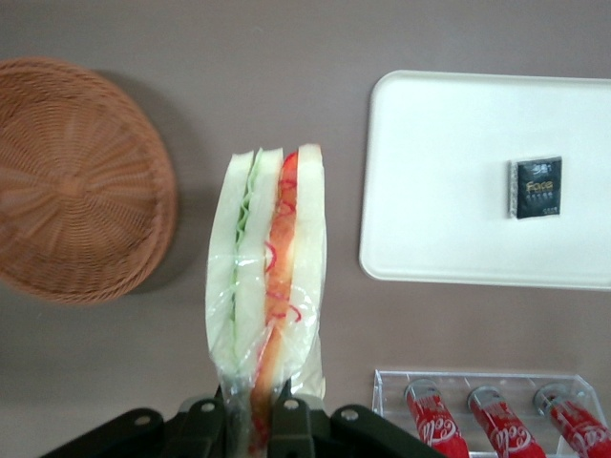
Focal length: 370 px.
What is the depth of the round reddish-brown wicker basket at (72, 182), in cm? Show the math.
Real size ≈ 28.1 cm
Opposite edges: (89, 70), (89, 302)
Size in the image = 302 − 70 = 232 px
Distance from the camera = focal length × real size ÷ size in the image = 370 × 28.1 ÷ 232 = 44.8 cm
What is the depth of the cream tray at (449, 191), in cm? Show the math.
Real size ≈ 27.3 cm
Opposite edges: (484, 283), (493, 75)
Size in the image = √((493 − 484)² + (283 − 75)²) = 208 px
Distance from the camera = focal length × real size ÷ size in the image = 370 × 27.3 ÷ 208 = 48.6 cm
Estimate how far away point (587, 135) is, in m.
0.467
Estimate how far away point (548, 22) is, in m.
0.438
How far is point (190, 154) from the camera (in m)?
0.482
